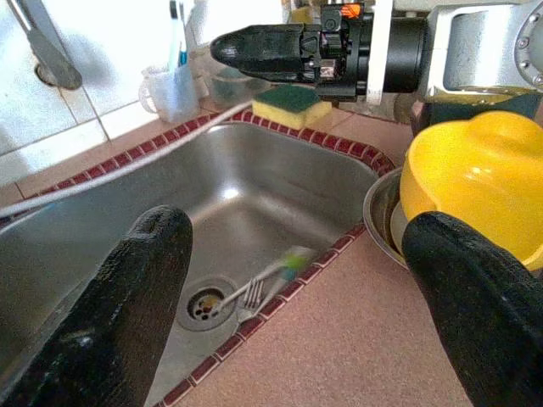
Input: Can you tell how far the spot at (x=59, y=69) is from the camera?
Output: 38.2 cm.
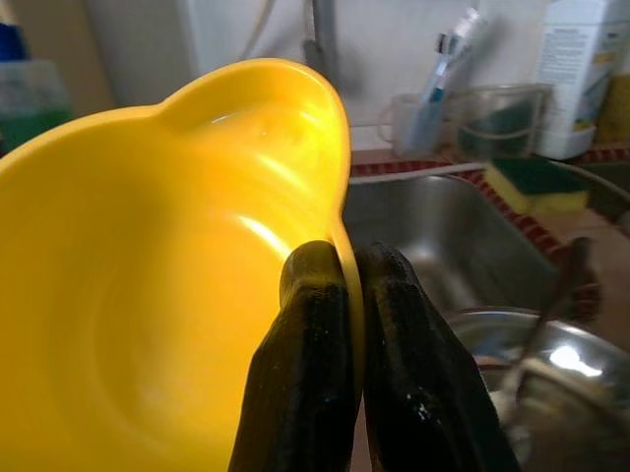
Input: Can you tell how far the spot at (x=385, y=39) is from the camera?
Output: 53.6 cm.
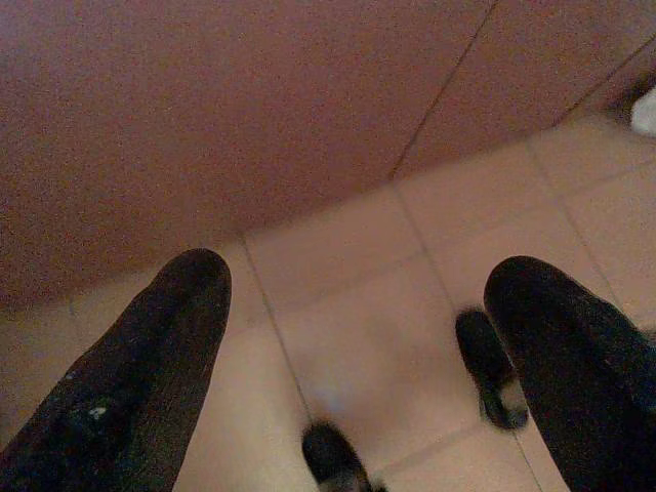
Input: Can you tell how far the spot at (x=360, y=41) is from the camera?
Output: 33.0 cm.
